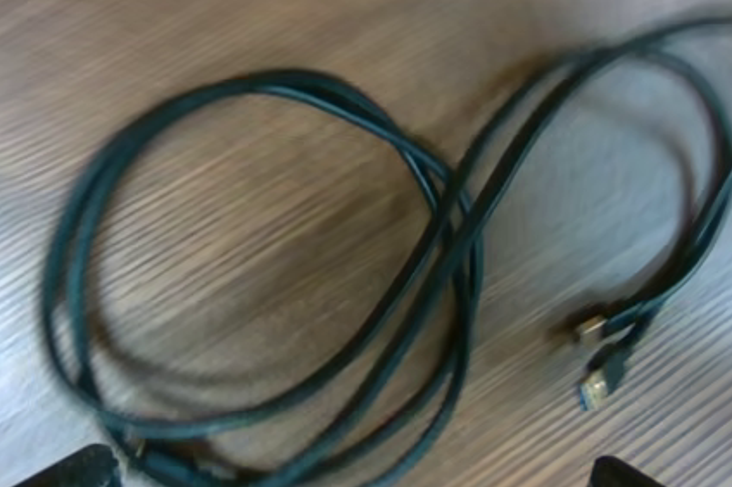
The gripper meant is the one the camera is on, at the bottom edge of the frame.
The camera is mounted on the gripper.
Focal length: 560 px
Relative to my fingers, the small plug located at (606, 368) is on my right.
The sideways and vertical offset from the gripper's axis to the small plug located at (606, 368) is 9.8cm right and 5.6cm down.
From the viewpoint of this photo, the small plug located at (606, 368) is 22.1cm away.
